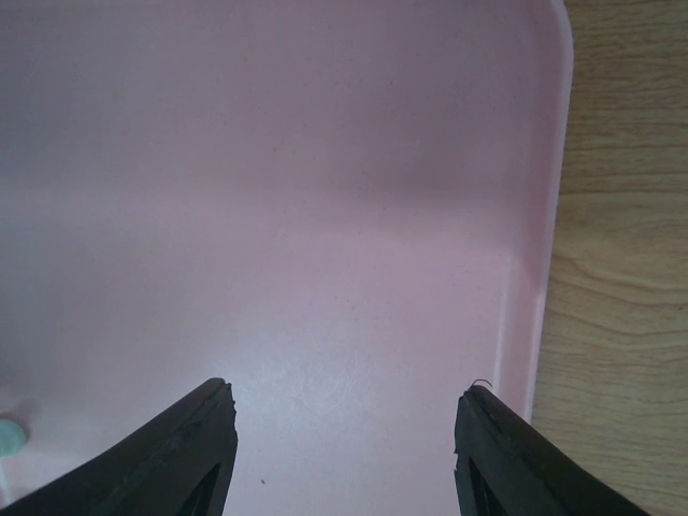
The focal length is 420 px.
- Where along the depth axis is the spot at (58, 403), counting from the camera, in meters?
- 0.168 m.
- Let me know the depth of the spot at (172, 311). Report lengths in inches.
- 5.9 in.
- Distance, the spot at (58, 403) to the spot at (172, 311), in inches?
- 2.7 in.
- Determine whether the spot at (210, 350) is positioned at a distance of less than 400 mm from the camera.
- Yes.
